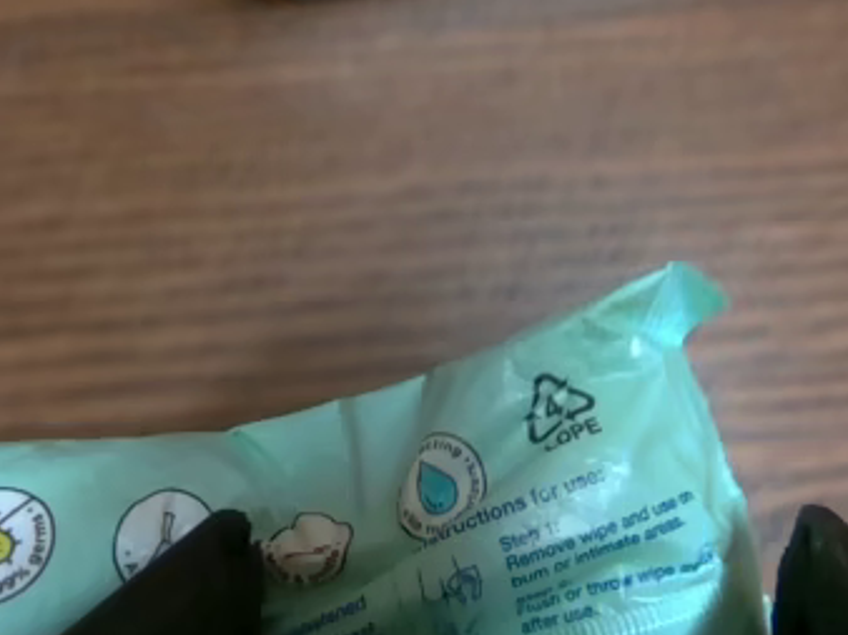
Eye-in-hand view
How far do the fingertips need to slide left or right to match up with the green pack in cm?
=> right 0.5
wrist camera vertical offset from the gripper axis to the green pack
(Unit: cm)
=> up 1.0
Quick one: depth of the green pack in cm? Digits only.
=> 8.9
